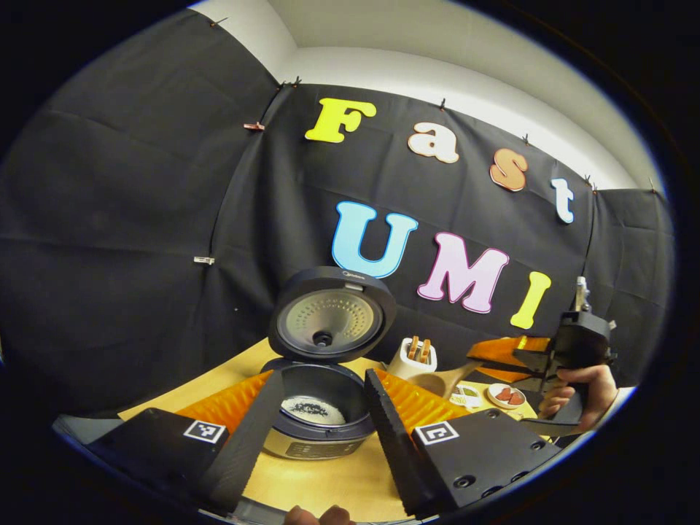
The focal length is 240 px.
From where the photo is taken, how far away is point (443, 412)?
0.268ft

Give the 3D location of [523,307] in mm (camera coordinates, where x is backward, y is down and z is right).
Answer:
(-844, 225, 803)

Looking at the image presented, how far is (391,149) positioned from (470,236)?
54.2 centimetres

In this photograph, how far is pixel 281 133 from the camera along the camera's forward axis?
37.51 inches

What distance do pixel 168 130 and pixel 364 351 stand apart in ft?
3.16

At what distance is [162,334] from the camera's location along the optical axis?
0.67 m

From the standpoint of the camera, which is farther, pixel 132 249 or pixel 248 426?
pixel 132 249

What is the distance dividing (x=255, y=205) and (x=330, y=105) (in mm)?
703

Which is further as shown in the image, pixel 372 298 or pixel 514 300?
pixel 514 300

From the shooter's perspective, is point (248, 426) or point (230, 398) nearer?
point (248, 426)

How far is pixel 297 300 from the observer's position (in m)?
0.38

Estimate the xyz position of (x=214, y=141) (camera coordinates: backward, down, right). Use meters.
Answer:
(-0.718, -0.564, -0.534)

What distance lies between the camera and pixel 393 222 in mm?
916

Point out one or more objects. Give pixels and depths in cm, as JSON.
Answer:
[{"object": "raised lid", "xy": [331, 314], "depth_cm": 42.8}, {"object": "rice cooker", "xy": [317, 415], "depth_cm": 37.8}]

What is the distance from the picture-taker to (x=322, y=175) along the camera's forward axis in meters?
0.94

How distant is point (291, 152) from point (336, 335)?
36.57 inches

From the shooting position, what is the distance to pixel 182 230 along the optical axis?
715mm

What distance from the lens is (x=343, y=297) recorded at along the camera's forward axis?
0.40 metres
